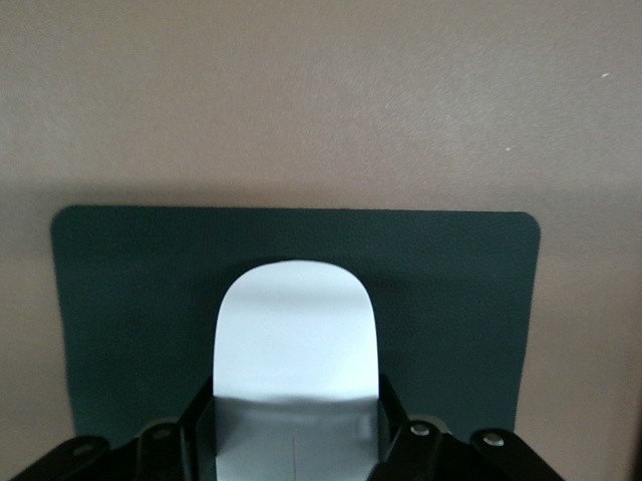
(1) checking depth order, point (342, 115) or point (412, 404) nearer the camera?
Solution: point (342, 115)
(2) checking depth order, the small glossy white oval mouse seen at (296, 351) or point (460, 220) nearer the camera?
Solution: the small glossy white oval mouse seen at (296, 351)
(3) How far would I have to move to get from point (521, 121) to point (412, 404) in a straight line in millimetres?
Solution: roughly 134 mm
